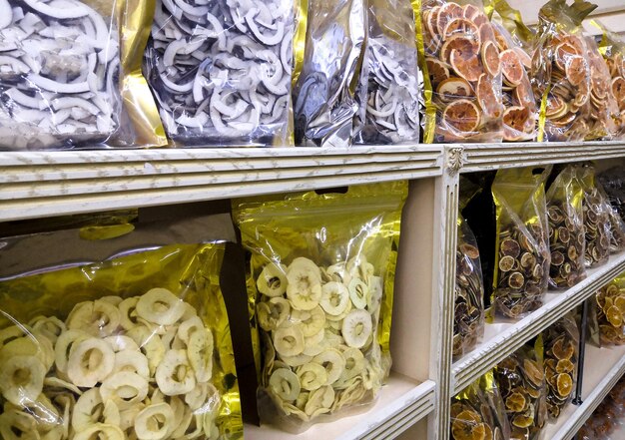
What depth would a depth sensor at the camera report for the bag of dried apple rings near (322, 297)?
A) 89.4 centimetres
B) 196.0 centimetres
C) 40.7 centimetres
D) 429.9 centimetres
Answer: A)
How far off is the bag of dried apple rings near (322, 297) from the dried apple ring near (160, 306)?
A) 14.9 centimetres
B) 22.8 centimetres
C) 9.8 centimetres
D) 6.4 centimetres
Answer: B)
How far back from the lens is the spot at (403, 62)?
A) 96.3 centimetres
B) 159.2 centimetres
C) 58.2 centimetres
Answer: A)
how far the white dried fruit ring near (175, 373) from the spot at (134, 20)
A) 123.5 centimetres
B) 69.2 centimetres
C) 38.8 centimetres
Answer: C)
